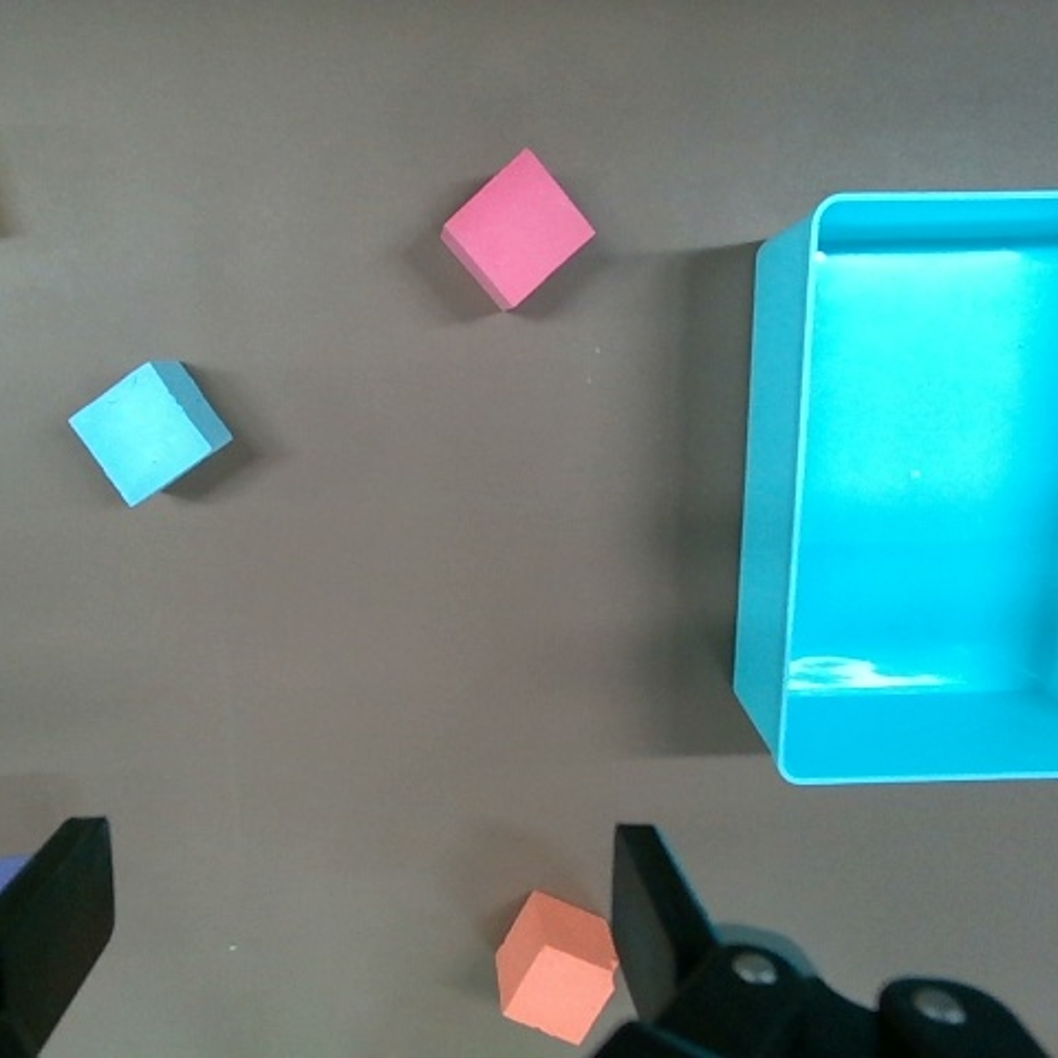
How wide is the small sky-blue foam cube at 148,428 from the gripper's point of view (m)?
0.073
Using depth, how far is the orange cube at 556,959 from the small sky-blue foam cube at 148,428 (m)?
0.423
Distance of the small sky-blue foam cube at 148,428 from the lens (m)?
0.485
